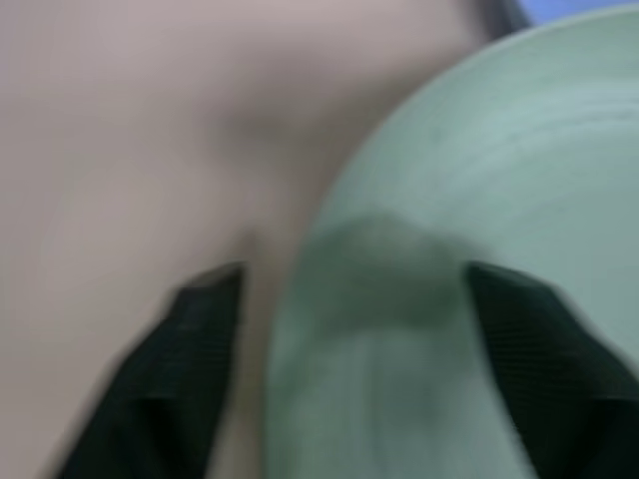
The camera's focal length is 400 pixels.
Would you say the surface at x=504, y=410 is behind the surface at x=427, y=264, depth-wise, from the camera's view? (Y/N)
N
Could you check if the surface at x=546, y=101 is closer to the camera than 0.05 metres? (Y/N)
N
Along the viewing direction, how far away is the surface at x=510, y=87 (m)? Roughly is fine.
0.11 metres
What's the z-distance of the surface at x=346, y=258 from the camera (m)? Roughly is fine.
0.10 metres
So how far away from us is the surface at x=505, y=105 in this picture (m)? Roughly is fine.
0.12 metres
